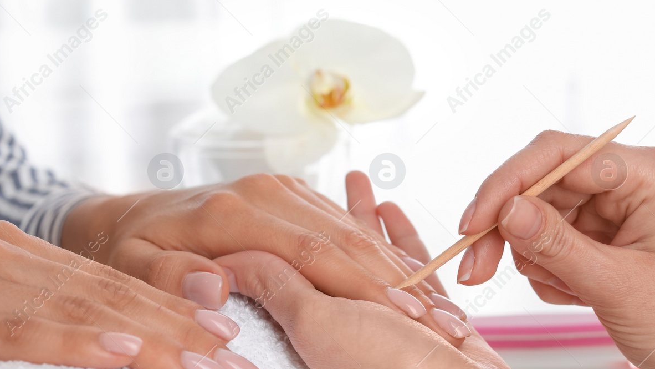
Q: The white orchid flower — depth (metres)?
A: 0.482 m.
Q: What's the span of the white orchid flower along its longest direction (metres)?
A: 0.102 m.
